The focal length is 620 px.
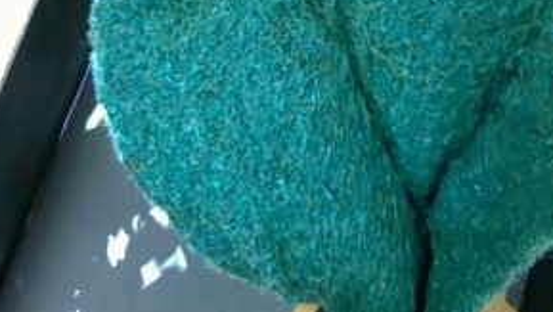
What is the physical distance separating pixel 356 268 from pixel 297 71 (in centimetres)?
2.6

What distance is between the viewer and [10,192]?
21.7 centimetres

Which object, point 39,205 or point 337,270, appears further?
point 39,205

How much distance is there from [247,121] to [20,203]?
16.3 centimetres

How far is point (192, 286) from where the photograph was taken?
22.7cm

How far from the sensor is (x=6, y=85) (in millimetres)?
193

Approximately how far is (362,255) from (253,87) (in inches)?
1.00

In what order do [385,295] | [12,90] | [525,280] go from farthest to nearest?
[525,280] > [12,90] > [385,295]

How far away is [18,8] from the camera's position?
0.236 meters

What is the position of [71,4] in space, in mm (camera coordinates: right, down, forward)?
(-63, -48, 207)

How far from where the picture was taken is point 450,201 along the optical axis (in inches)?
3.09

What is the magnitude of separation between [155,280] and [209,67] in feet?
0.522

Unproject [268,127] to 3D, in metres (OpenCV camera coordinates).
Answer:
(-0.001, -0.004, 0.081)

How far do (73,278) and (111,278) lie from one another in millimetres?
12

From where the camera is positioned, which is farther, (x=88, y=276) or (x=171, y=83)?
(x=88, y=276)

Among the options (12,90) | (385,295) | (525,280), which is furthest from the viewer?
(525,280)

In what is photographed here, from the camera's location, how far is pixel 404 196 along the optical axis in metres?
0.082

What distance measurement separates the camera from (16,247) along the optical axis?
229 millimetres

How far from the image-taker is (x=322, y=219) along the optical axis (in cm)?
8.1

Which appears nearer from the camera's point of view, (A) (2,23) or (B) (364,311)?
(B) (364,311)

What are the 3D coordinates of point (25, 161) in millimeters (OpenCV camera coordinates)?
(-78, 1, 219)

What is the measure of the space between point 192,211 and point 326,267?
0.065 feet

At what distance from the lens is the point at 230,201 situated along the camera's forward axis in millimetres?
85
